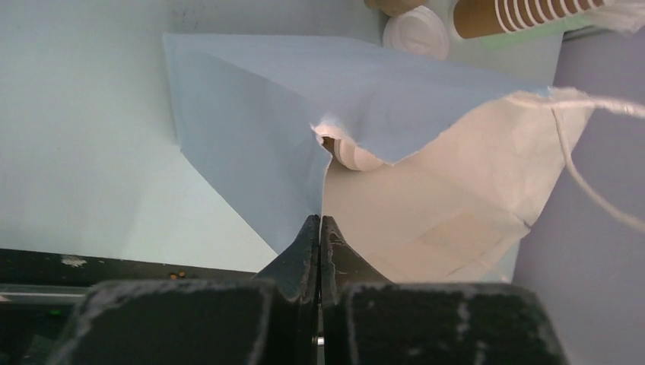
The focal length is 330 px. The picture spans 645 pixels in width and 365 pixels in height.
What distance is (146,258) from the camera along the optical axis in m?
0.334

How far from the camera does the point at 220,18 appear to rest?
35.2cm

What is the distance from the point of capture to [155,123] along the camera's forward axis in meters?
0.327

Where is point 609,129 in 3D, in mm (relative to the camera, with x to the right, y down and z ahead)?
(661, -125, 749)

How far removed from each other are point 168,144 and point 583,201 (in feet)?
2.890

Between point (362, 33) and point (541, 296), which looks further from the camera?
point (541, 296)

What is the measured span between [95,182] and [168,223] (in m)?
0.077

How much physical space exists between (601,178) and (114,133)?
0.941 meters

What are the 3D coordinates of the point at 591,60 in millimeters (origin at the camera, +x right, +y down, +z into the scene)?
(671, -310, 812)

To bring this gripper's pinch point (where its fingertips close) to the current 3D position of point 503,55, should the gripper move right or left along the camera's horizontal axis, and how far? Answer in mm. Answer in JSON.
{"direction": "right", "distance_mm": 369}

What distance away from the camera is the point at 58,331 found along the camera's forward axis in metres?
0.266

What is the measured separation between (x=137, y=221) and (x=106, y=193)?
3.9 centimetres

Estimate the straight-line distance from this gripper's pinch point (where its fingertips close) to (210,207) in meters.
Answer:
0.250

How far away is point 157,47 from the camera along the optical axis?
12.65 inches

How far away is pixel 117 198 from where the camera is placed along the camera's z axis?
0.315 metres

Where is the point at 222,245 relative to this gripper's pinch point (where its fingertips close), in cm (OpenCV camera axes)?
(-11.6, 5.4, 22.8)

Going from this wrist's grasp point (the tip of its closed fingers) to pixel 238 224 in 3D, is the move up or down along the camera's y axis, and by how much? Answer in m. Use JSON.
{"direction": "down", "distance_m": 0.031}

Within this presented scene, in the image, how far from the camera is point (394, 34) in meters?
0.456

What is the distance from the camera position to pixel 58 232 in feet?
0.957

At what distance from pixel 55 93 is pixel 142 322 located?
34.3cm

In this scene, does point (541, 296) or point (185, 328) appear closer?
point (185, 328)

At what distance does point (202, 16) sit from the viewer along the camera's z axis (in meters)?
0.341

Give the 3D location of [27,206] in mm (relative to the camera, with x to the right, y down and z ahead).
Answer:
(-255, 20, 278)

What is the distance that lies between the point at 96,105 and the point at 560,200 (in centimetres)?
94.2

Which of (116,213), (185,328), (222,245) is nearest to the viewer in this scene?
(185,328)

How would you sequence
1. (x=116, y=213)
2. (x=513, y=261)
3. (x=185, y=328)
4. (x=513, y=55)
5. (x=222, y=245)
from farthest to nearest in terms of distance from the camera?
(x=513, y=261) → (x=513, y=55) → (x=222, y=245) → (x=116, y=213) → (x=185, y=328)

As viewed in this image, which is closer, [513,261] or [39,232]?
[39,232]
